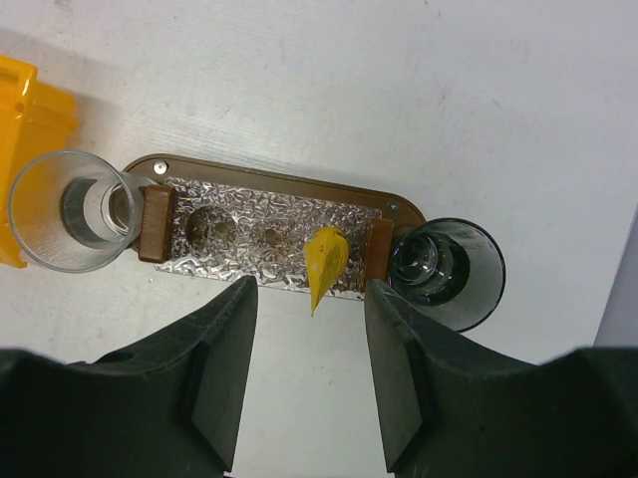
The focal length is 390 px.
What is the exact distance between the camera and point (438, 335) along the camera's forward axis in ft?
0.291

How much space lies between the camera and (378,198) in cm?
37.6

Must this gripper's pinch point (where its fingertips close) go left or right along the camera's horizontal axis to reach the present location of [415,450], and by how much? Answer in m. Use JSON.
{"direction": "right", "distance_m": 0.023}

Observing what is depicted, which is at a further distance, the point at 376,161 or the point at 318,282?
the point at 376,161

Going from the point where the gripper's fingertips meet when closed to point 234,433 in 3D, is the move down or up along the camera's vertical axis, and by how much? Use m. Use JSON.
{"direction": "down", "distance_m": 0.037}

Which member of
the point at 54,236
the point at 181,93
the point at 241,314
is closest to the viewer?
the point at 241,314

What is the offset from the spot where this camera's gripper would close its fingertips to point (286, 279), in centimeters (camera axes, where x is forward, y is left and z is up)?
(16.0, 2.1, -1.4)

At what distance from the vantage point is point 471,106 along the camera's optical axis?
15.57 inches

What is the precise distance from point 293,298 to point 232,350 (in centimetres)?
30.4

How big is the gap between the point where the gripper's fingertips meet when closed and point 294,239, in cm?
15.9

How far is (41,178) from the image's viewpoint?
0.876 feet

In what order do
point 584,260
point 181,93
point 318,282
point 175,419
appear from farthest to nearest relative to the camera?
point 584,260
point 181,93
point 318,282
point 175,419

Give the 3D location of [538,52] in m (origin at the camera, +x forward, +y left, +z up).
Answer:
(0.393, -0.225, 0.188)

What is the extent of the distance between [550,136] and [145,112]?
412 millimetres

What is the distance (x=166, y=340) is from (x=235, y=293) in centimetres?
3.7

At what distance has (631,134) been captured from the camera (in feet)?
1.325

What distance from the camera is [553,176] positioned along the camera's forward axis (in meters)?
0.405

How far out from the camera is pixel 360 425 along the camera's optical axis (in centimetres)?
42.3

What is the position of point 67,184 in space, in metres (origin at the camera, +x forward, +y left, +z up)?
(0.295, 0.189, 0.040)

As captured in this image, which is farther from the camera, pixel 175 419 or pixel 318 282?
pixel 318 282

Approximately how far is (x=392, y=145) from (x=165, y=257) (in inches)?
9.46

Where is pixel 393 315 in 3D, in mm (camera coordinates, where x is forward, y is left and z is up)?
(102, -20, -20)

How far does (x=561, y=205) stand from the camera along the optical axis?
1.339 ft

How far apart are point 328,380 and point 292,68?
0.324 metres

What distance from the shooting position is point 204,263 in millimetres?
307

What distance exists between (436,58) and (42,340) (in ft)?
1.625

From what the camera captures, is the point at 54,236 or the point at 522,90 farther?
the point at 522,90
